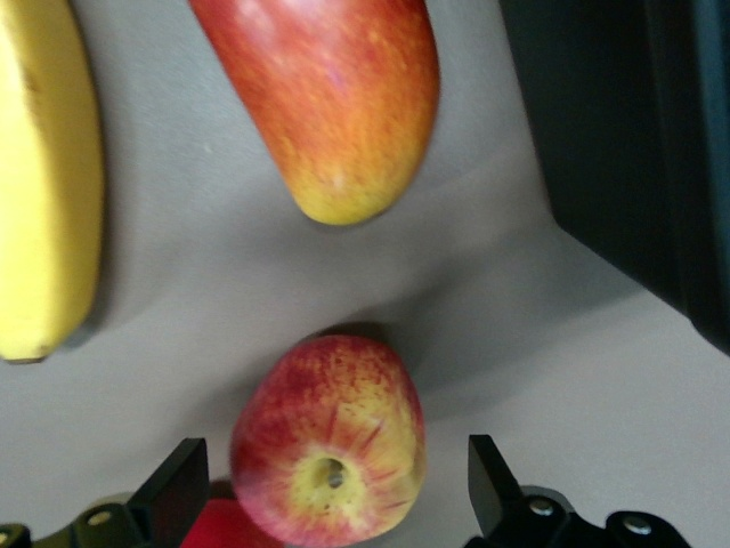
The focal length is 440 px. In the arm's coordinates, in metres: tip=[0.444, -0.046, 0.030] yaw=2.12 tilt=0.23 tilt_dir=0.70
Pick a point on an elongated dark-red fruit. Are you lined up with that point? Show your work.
Elongated dark-red fruit: at (332, 103)
Spot straight below the gripper: (340, 446)
Error right in the image ≈ 0.002 m
Error up in the image ≈ 0.118 m
Image right, in the arm's axes = (cos(yaw), sin(yaw)) = (cos(2.12), sin(2.12)) = (-0.522, 0.853)
Image up, in the arm's axes = (-sin(yaw), cos(yaw)) = (-0.853, -0.522)
Move = error right × image right + error up × image up = 0.002 × (-0.522, 0.853) + 0.118 × (-0.853, -0.522) = (-0.102, -0.060) m
New position = tip + move = (0.444, -0.046) + (-0.102, -0.060) = (0.342, -0.106) m
Distance to move = √((-0.102)² + (-0.060)²) = 0.118 m
Lined up (within 0.02 m)? 0.118 ≥ 0.02, so no
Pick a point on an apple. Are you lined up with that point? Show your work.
Apple: at (329, 451)
Spot straight below the gripper: (340, 446)
Error right in the image ≈ -0.002 m
Error up in the image ≈ 0.013 m
Image right, in the arm's axes = (cos(yaw), sin(yaw)) = (cos(2.12), sin(2.12)) = (-0.522, 0.853)
Image up, in the arm's axes = (-sin(yaw), cos(yaw)) = (-0.853, -0.522)
Move = error right × image right + error up × image up = -0.002 × (-0.522, 0.853) + 0.013 × (-0.853, -0.522) = (-0.010, -0.008) m
New position = tip + move = (0.444, -0.046) + (-0.010, -0.008) = (0.434, -0.054) m
Distance to move = √((-0.010)² + (-0.008)²) = 0.013 m
Lined up (within 0.02 m)? 0.013 < 0.02, so yes
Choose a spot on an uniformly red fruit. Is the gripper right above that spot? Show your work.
Uniformly red fruit: at (222, 531)
Spot straight below the gripper: (340, 446)
Error right in the image ≈ -0.052 m
Error up in the image ≈ -0.048 m
Image right, in the arm's axes = (cos(yaw), sin(yaw)) = (cos(2.12), sin(2.12)) = (-0.522, 0.853)
Image up, in the arm's axes = (-sin(yaw), cos(yaw)) = (-0.853, -0.522)
Move = error right × image right + error up × image up = -0.052 × (-0.522, 0.853) + (-0.048) × (-0.853, -0.522) = (0.068, -0.019) m
New position = tip + move = (0.444, -0.046) + (0.068, -0.019) = (0.512, -0.065) m
Distance to move = √(0.068² + (-0.019)²) = 0.071 m
Lined up (within 0.02 m)? 0.071 ≥ 0.02, so no
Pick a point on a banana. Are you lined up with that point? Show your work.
Banana: at (46, 184)
Spot straight below the gripper: (340, 446)
Error right in the image ≈ -0.090 m
Error up in the image ≈ 0.097 m
Image right, in the arm's axes = (cos(yaw), sin(yaw)) = (cos(2.12), sin(2.12)) = (-0.522, 0.853)
Image up, in the arm's axes = (-sin(yaw), cos(yaw)) = (-0.853, -0.522)
Move = error right × image right + error up × image up = -0.090 × (-0.522, 0.853) + 0.097 × (-0.853, -0.522) = (-0.036, -0.127) m
New position = tip + move = (0.444, -0.046) + (-0.036, -0.127) = (0.408, -0.173) m
Distance to move = √((-0.036)² + (-0.127)²) = 0.132 m
Lined up (within 0.02 m)? 0.132 ≥ 0.02, so no
